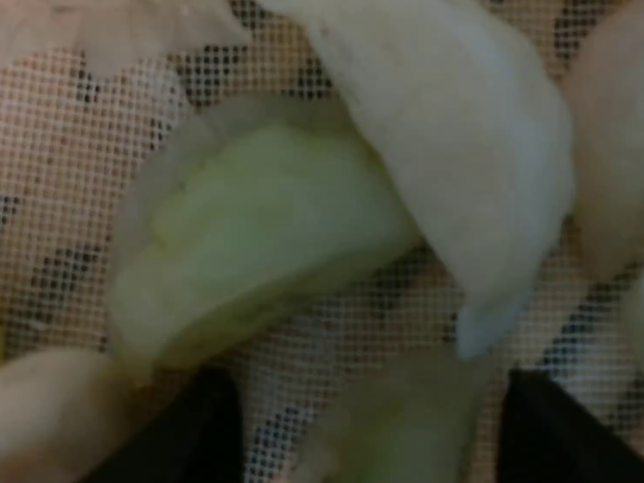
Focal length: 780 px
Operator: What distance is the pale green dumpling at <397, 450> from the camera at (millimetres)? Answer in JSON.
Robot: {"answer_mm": 104}
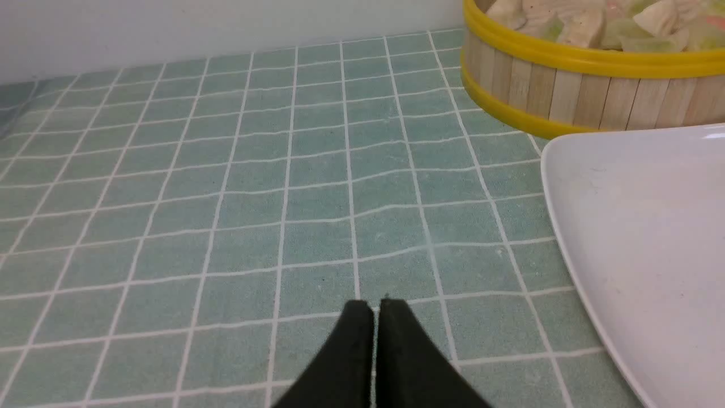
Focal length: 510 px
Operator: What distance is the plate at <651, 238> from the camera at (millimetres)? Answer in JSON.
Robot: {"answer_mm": 306}
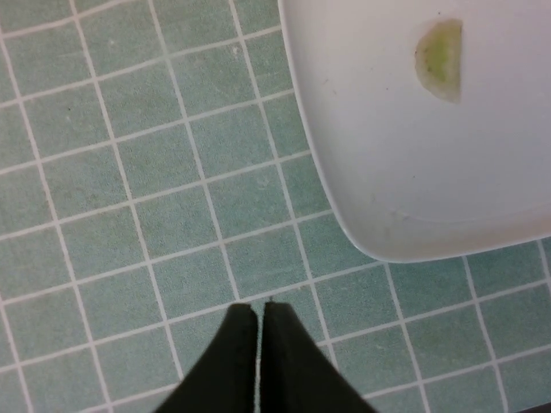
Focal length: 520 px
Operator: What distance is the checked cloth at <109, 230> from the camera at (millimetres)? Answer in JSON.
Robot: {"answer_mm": 322}
